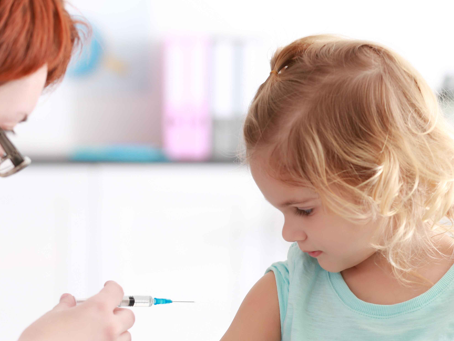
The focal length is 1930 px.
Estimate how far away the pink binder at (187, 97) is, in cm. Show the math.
Endpoints: (187, 35), (187, 160)
Real size ≈ 20.2 cm
Size in the image = 160 − 35 = 125 px
Depth = focal length × real size / size in the image = 1930 × 20.2 / 125 = 311.9 cm
